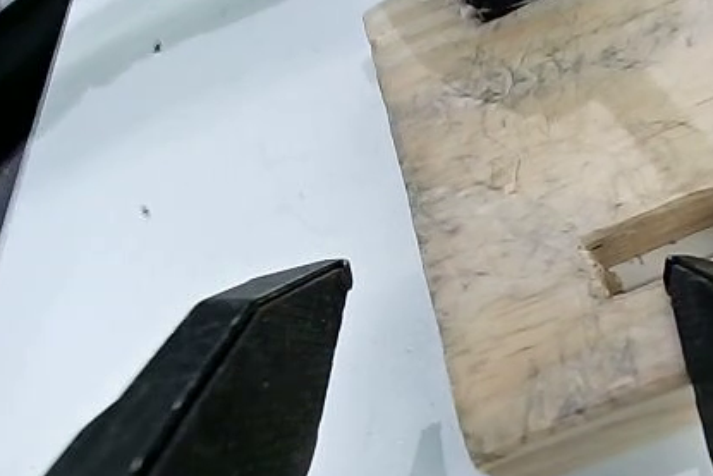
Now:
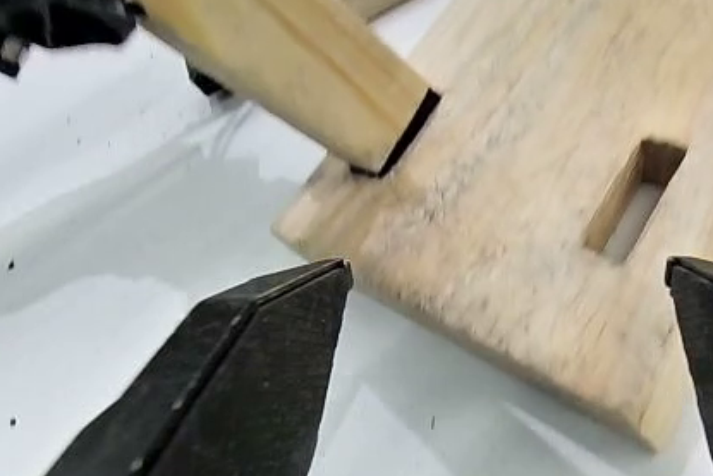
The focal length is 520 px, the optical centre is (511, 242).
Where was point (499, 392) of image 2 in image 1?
out of view
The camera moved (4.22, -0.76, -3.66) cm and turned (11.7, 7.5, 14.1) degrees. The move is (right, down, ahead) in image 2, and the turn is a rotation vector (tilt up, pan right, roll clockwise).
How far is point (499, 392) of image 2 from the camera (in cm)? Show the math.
In image 1: out of view, so can't triangulate
Estimated depth ≈ 14.2 cm
